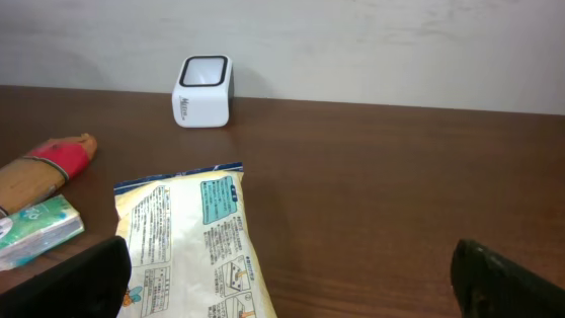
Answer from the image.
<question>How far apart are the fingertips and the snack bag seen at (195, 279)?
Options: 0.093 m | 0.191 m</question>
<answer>0.191 m</answer>
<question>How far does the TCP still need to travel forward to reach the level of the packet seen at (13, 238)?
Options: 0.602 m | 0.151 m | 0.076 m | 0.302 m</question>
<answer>0.151 m</answer>
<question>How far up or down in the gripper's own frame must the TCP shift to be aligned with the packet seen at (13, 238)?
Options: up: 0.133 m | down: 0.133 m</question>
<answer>down: 0.133 m</answer>
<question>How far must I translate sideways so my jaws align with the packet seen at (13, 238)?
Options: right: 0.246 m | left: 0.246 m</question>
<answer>left: 0.246 m</answer>
